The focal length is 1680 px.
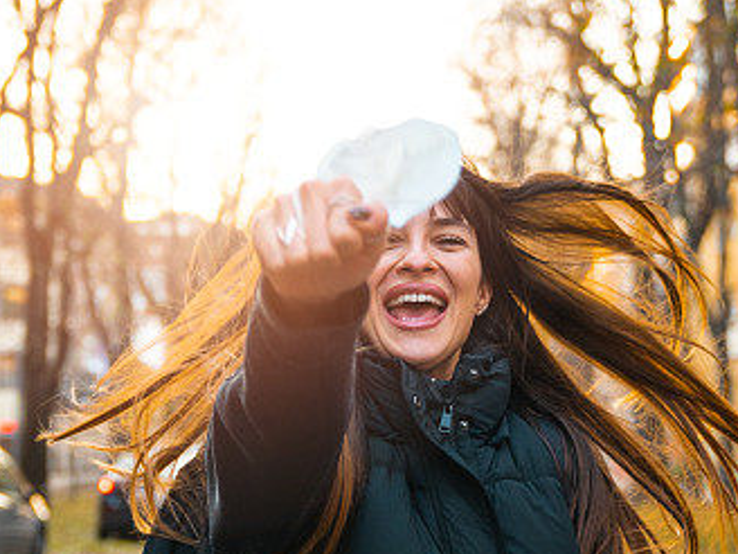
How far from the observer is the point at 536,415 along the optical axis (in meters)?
2.48

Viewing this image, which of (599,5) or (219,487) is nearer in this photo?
(219,487)

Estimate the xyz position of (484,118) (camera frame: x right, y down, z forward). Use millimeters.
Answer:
(2520, -3438, 36631)

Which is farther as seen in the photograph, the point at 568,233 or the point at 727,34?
the point at 727,34

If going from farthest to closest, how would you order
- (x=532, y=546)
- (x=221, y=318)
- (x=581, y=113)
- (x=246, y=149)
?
(x=246, y=149) > (x=581, y=113) > (x=221, y=318) > (x=532, y=546)

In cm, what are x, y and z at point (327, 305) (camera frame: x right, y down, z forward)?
(-4, 3, 177)

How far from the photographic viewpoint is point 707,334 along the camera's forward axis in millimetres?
3519

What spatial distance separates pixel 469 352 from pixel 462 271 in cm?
12

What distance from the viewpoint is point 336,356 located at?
1.82 meters

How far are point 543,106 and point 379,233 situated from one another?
110ft

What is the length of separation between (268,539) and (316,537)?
0.20 ft

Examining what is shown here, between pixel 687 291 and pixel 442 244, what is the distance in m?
0.99

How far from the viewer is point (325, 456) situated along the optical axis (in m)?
1.90

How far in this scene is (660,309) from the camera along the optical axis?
3.37 meters

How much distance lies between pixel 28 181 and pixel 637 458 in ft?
95.4

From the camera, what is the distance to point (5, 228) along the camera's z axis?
44136mm

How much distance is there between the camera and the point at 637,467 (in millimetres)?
2593

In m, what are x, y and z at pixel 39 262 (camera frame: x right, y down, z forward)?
(-6.13, -0.27, 31.39)

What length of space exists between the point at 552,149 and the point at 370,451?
35.3 metres

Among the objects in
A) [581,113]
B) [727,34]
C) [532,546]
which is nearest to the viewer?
[532,546]

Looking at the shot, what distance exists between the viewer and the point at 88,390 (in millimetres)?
3096

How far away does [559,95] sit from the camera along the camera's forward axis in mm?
32741

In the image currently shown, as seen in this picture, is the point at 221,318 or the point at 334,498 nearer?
the point at 334,498
